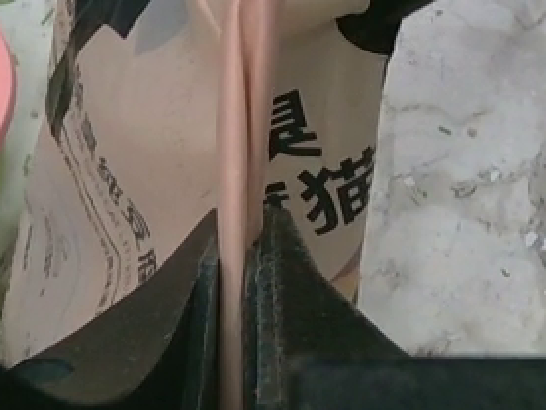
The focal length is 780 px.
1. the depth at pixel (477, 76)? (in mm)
435 millimetres
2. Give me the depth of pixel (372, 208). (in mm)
403 millimetres
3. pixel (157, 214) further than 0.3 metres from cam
no
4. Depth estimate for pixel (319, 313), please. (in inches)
3.7 inches
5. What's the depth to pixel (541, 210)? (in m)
0.403 metres
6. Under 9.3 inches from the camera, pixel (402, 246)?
no
